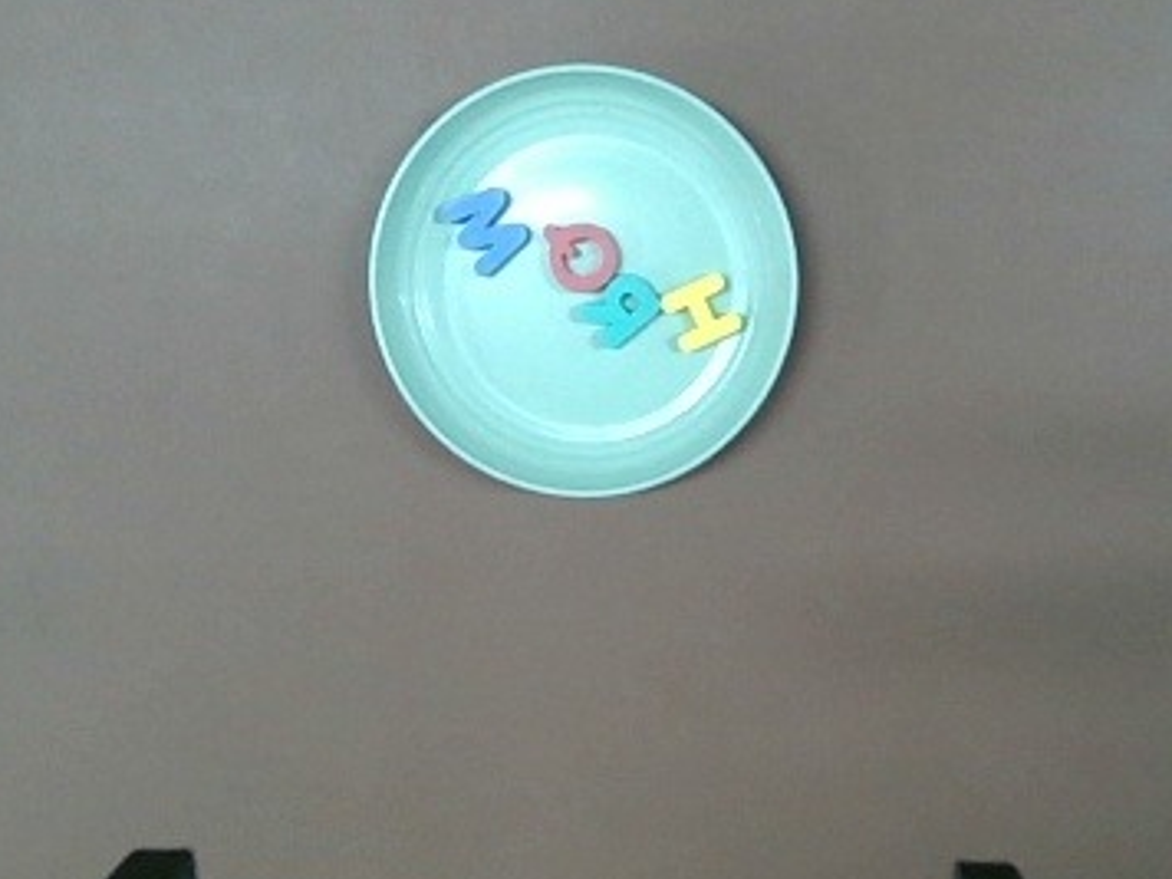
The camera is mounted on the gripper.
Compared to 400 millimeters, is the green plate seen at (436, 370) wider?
No
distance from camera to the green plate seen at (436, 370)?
61.3 centimeters.
